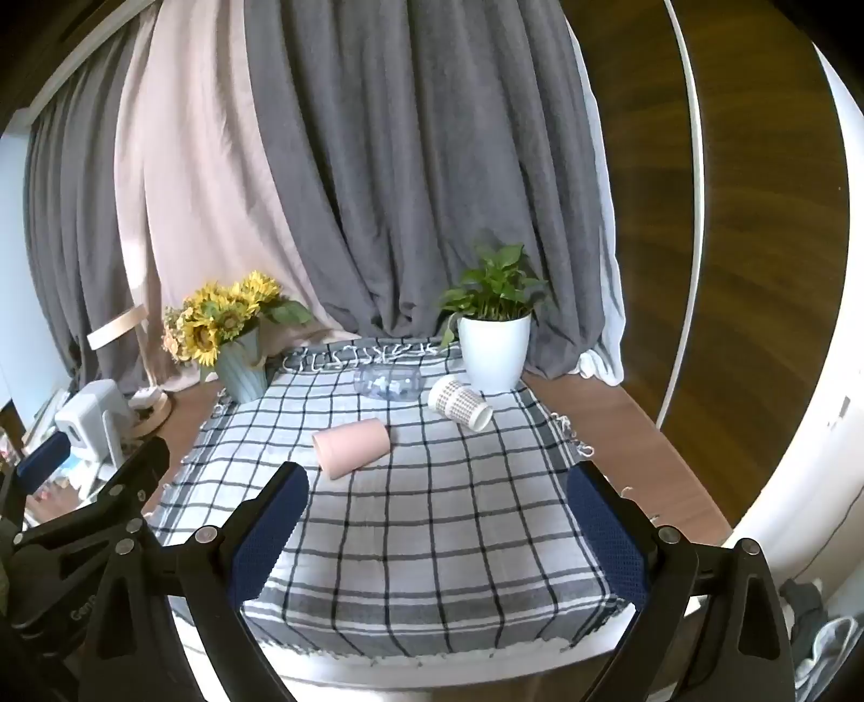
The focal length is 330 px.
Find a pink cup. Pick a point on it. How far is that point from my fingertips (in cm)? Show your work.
Where the fingertips would meet: pixel (438, 461), depth ≈ 12.9 cm
Pink cup: pixel (346, 447), depth ≈ 44.7 cm
Ahead = object depth - fingertip depth = 44.7 - 12.9 = 31.8 cm
Right of the fingertips ≈ -12.7 cm
Down from the fingertips ≈ 7.2 cm
Straight-line distance = √(ahead² + right² + down²) = √(31.8² + (-12.7)² + 7.2²) = 35.0 cm
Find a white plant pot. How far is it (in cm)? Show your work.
Pixel: (493, 347)
Edge pixels: (463, 356), (526, 353)
Size in pixels = √((526 - 463)² + (356 - 353)²) = 63 px
Actual size ≈ 11.8 cm
Distance from the camera = focal length · actual size / size in pixels = 330 · 11.8 / 63 = 61.8 cm
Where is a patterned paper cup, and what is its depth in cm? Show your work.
Pixel: (451, 398)
Edge pixels: (433, 385), (485, 426)
Size in pixels = √((485 - 433)² + (426 - 385)²) = 66 px
Actual size ≈ 11.2 cm
Distance from the camera = focal length · actual size / size in pixels = 330 · 11.2 / 66 = 56.0 cm
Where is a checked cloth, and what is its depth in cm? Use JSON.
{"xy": [454, 544], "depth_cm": 35.5}
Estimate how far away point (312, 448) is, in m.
0.52
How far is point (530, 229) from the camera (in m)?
0.58
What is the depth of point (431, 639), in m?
0.28
